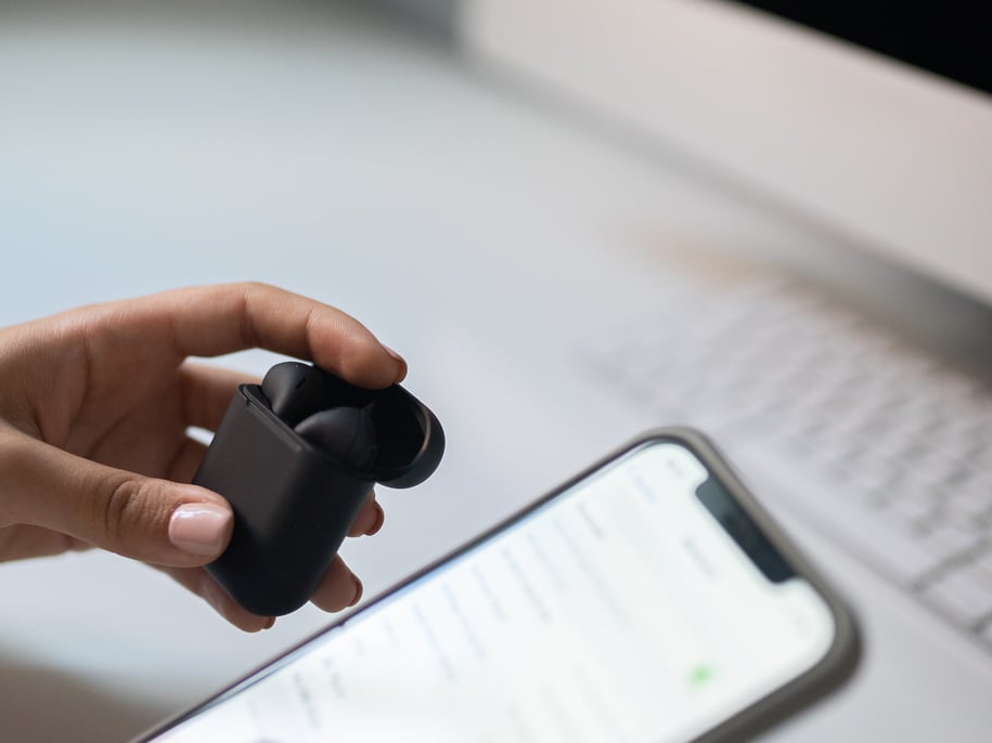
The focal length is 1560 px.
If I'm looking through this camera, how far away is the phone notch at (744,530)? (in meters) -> 0.396 meters.
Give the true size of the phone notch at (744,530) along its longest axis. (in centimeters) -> 3.3 centimeters.
